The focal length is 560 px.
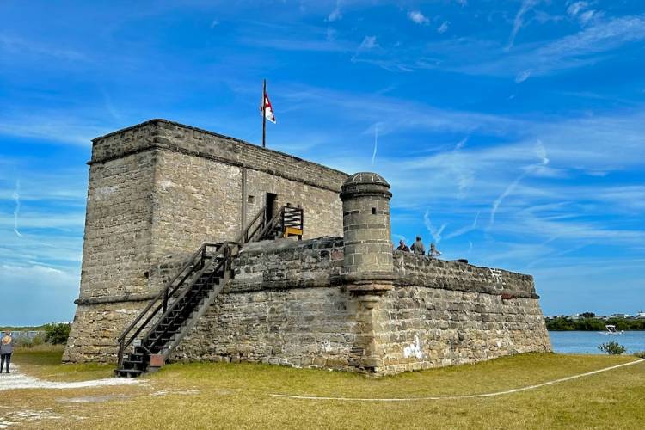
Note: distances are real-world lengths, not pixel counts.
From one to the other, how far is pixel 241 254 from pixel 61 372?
6152 millimetres

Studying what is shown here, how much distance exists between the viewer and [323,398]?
993 cm

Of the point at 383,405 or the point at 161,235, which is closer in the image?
the point at 383,405

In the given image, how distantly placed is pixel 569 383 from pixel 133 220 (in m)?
13.6

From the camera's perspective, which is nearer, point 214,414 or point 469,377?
point 214,414

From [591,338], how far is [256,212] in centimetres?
6483

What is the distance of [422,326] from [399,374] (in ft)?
6.81

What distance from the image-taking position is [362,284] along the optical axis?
42.9ft

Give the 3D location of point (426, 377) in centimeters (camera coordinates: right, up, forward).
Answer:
(239, -374, 1302)

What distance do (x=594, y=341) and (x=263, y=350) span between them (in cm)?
5620

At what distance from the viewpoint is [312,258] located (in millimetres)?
14312

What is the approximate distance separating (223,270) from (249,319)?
1.78m

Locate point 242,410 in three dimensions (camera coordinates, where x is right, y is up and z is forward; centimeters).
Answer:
(-121, -295, 851)

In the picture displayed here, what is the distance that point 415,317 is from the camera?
1456 centimetres

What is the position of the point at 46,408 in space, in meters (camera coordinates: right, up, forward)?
(-4.32, -3.04, 8.84)

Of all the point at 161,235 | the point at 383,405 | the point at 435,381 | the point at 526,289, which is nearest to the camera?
the point at 383,405

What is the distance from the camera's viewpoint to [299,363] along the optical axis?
13758 millimetres

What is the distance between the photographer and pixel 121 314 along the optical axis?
18.3m

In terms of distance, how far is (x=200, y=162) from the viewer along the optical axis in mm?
19531

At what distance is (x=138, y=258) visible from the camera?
18.1 meters

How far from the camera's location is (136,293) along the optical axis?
1806cm

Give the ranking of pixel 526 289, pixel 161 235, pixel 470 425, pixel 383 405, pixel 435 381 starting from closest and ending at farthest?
1. pixel 470 425
2. pixel 383 405
3. pixel 435 381
4. pixel 161 235
5. pixel 526 289

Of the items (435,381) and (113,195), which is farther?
(113,195)
